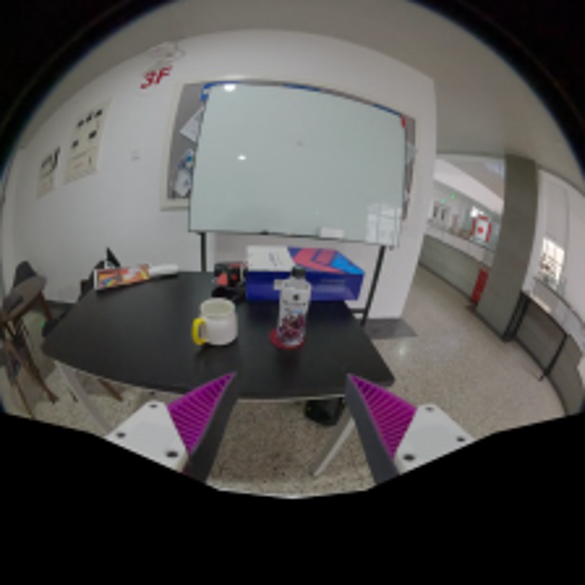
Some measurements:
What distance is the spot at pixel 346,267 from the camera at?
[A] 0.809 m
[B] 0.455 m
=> [A] 0.809 m
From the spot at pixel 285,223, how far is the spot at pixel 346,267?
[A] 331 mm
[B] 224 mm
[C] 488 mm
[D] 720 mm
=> [C] 488 mm
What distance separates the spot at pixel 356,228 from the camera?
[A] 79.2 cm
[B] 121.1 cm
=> [B] 121.1 cm
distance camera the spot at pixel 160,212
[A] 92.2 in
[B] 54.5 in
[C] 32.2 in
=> [B] 54.5 in
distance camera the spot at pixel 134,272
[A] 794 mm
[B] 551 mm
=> [A] 794 mm
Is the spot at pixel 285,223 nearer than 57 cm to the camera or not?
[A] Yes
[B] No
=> [B] No
